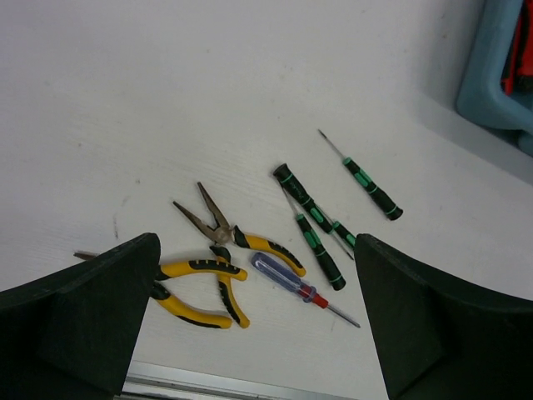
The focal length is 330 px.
> Is the separation between the single blue screwdriver located at (287, 279) and the tool tip below 10 in? Return a boolean.
true
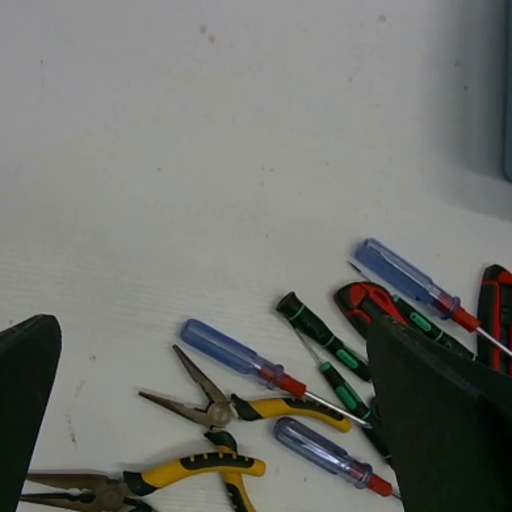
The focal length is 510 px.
> Is the separation between the pliers located at (187, 470) and the tool tip below 4 in? Return a boolean.
false
